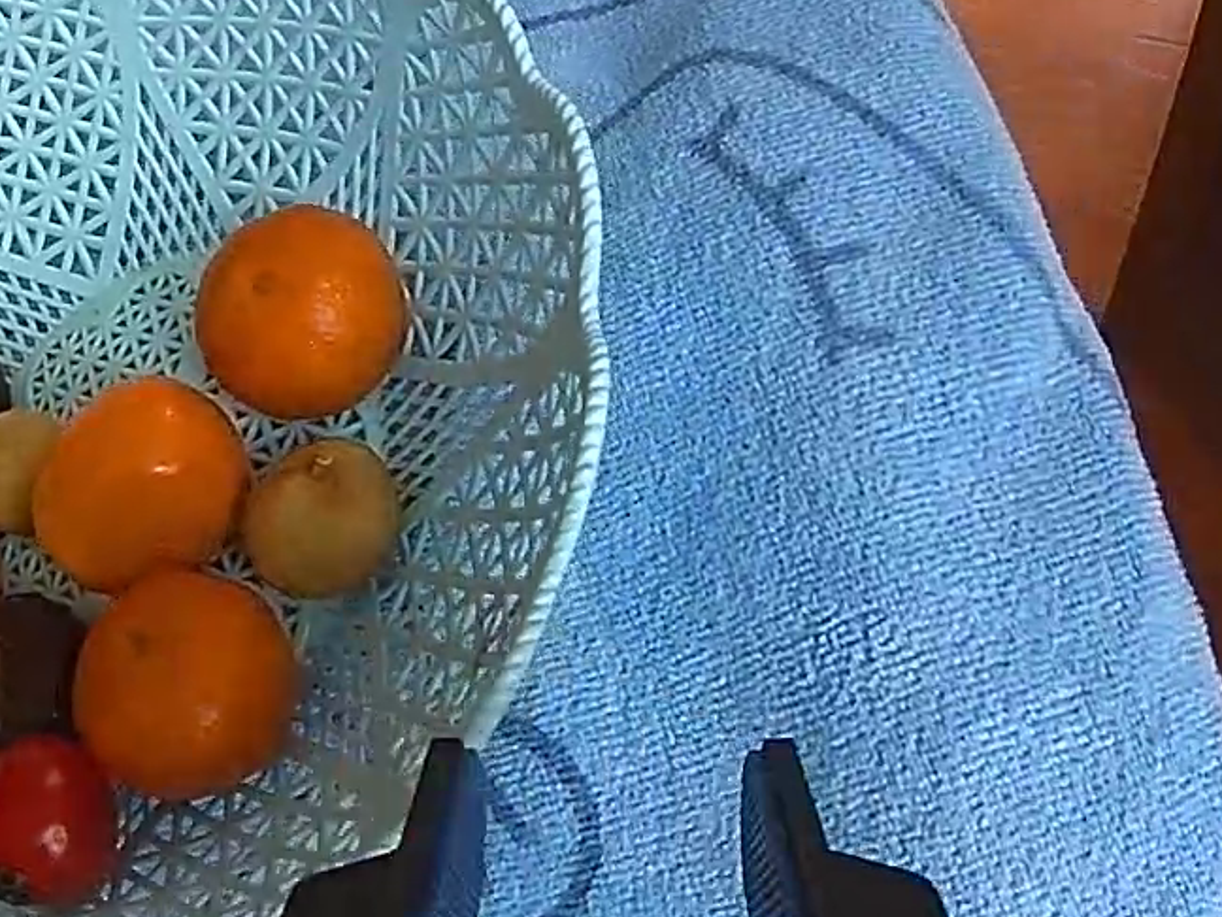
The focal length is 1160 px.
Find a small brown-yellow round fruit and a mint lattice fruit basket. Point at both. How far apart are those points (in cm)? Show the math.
Small brown-yellow round fruit: at (315, 523), depth ≈ 18.9 cm
Mint lattice fruit basket: at (44, 166), depth ≈ 23.8 cm
Offset across the image ≈ 11.4 cm
Depth offset = 23.8 − 18.9 = 4.9 cm
Straight-line distance = √(offset across the image² + depth offset²) = √(11.4² + 4.9²) = 12.4 cm
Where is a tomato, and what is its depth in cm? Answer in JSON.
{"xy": [44, 831], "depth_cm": 16.6}
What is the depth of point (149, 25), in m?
0.22
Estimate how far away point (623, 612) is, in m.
0.18
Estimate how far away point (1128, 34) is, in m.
1.08
